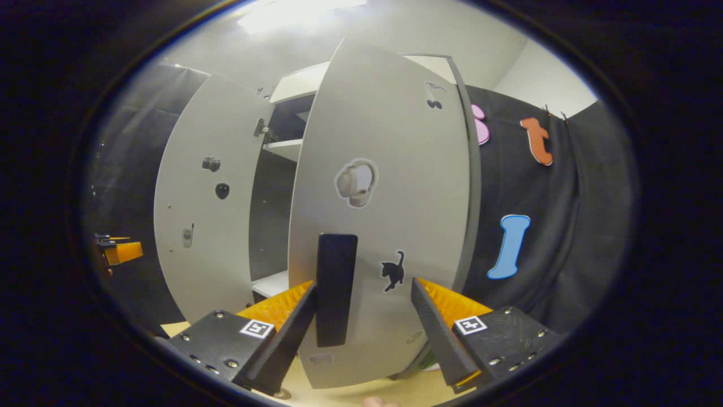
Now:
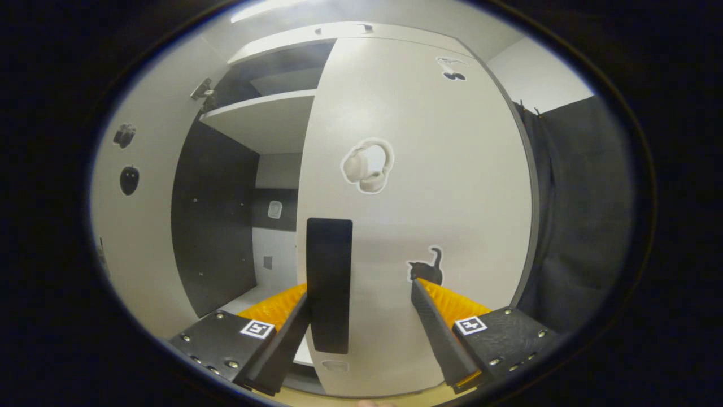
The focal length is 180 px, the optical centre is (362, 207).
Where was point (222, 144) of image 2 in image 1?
[281, 163]
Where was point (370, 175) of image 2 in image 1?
[358, 192]
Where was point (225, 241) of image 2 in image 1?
[282, 228]
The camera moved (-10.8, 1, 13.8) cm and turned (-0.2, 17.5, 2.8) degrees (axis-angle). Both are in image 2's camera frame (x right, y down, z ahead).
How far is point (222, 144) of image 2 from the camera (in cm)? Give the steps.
Match in image 1: (281, 163)
Lens distortion: too large to triangulate
Depth by eye: about 28.3 cm
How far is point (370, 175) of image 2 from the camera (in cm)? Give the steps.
Match in image 1: (358, 192)
Lens distortion: small
Without the rotation = (358, 192) rotated by (0.2, -17.5, -2.8) degrees = (300, 192)
Disparity in x = 300 - 370 = -70 px
Pixels from centre = 300 - 362 = -62 px
Depth = (focal length * move right - pixels from centre * move ahead) / disparity = (180 * (-10.8) - (-62) * 13.8) / (-70) = (-1944 - (-855.6)) / (-70) = -1088.4 / (-70) = 15.5 cm
